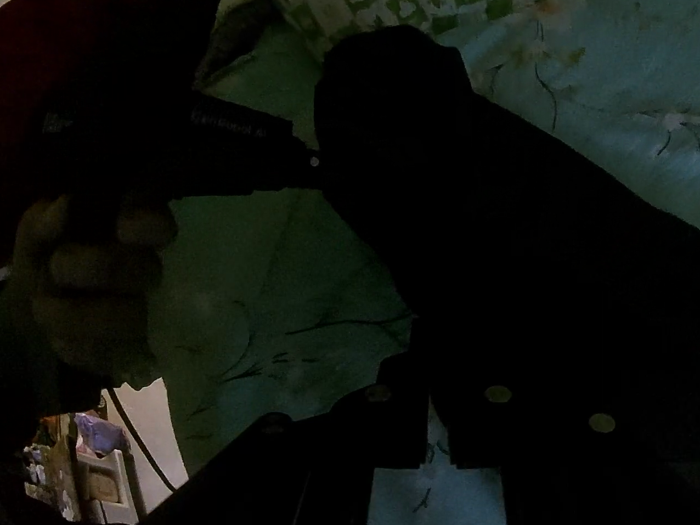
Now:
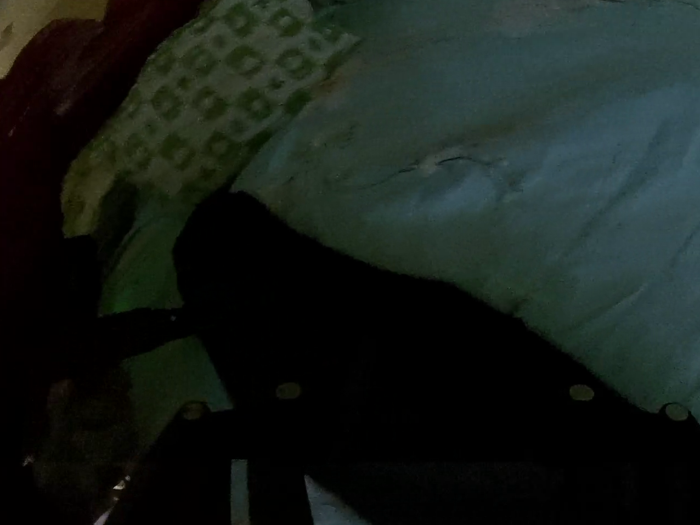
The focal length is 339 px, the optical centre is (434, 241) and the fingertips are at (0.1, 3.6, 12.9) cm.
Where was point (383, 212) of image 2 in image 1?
[619, 140]
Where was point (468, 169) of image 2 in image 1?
out of view
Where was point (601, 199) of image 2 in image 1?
out of view
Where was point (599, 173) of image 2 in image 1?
out of view
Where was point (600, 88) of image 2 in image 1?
out of view
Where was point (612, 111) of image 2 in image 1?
out of view
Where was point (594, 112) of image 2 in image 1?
out of view
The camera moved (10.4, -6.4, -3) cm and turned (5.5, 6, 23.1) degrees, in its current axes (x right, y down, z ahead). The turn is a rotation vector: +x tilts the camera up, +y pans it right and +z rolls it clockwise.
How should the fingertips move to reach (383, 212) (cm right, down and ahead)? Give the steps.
Match in image 1: (619, 140)
Lens distortion: too large to triangulate
Estimated depth ≈ 23.8 cm
Right of the camera = (x - centre x) · depth / focal length = (383 - 434) · 23.8 / 339 = -3.6 cm
Down from the camera = (y - centre y) · depth / focal length = (212 - 241) · 23.8 / 339 = -2.0 cm
From the fingertips = (right, down, depth) - fingertips = (-3.6, -2.0, 23.8) - (0.1, 3.6, 12.9) = (-3.7, -5.6, 10.9) cm
Between the fingers? no
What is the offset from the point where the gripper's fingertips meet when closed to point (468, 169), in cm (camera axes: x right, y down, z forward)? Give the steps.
Match in image 1: out of view, so can't triangulate
Estimated depth ≈ 21.6 cm
Right of the camera = (x - centre x) · depth / focal length = (468 - 434) · 21.6 / 339 = 2.2 cm
Down from the camera = (y - centre y) · depth / focal length = (169 - 241) · 21.6 / 339 = -4.6 cm
From the fingertips = (right, down, depth) - fingertips = (2.2, -4.6, 21.6) - (0.1, 3.6, 12.9) = (2.1, -8.2, 8.7) cm
Between the fingers? no
